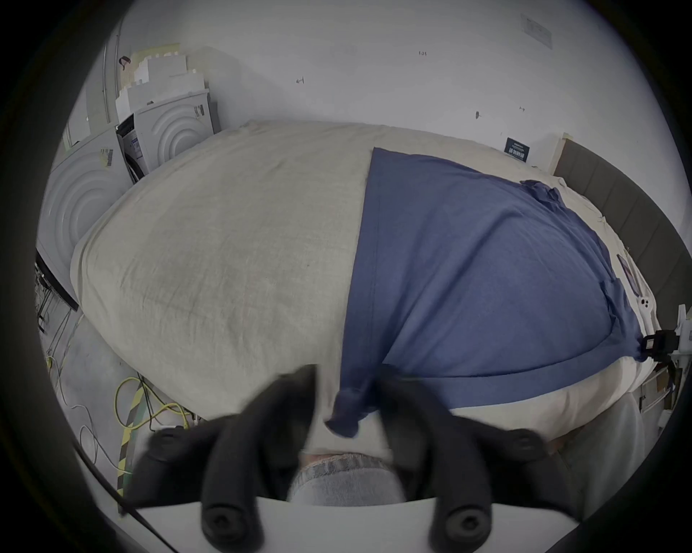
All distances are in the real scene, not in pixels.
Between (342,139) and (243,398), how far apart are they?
2.007 feet

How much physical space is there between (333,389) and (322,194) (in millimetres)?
244

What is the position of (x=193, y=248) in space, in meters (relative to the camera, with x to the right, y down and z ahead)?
(-0.186, -0.035, 0.201)

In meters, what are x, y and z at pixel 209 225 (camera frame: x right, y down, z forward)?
(-0.184, -0.070, 0.230)

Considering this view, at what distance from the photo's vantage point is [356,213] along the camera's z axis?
0.799 feet

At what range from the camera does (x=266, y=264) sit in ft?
0.612

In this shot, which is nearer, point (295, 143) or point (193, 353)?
point (193, 353)

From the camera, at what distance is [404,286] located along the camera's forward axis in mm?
171

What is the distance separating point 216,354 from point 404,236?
211 millimetres

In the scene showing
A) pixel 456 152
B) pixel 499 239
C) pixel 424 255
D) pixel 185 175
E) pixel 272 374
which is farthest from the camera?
pixel 456 152

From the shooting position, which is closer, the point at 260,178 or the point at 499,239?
the point at 499,239

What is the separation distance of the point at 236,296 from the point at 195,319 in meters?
0.044

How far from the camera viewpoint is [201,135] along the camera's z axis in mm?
825

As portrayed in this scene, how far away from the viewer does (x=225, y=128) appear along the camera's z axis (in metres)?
0.999

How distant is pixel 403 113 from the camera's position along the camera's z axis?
32.73 inches

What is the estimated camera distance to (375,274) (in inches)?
7.05

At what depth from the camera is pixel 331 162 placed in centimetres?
36.0

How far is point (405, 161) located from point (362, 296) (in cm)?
34.6

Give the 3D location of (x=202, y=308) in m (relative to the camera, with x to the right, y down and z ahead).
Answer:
(-0.129, 0.028, 0.152)

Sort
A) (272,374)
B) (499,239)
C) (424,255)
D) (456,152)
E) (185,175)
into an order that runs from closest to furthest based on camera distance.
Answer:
(272,374) → (424,255) → (499,239) → (185,175) → (456,152)

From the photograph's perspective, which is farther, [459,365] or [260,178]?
[260,178]

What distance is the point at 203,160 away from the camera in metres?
0.454

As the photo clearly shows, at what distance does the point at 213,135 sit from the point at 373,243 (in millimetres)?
1206
